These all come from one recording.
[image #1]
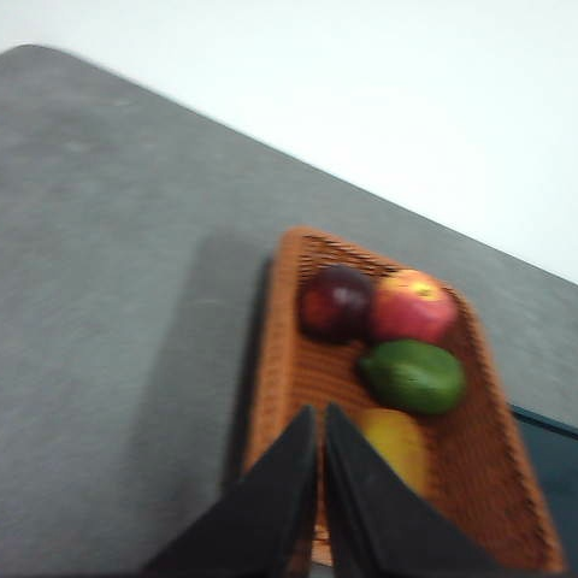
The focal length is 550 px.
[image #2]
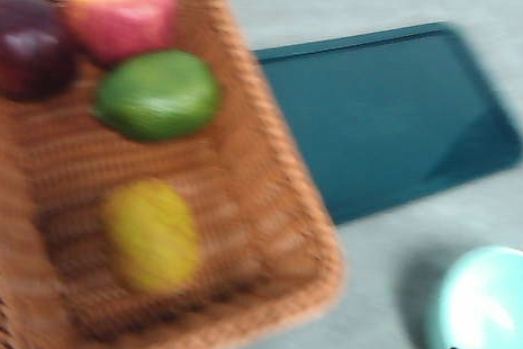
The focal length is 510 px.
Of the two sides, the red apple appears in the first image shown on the right.
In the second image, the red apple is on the left.
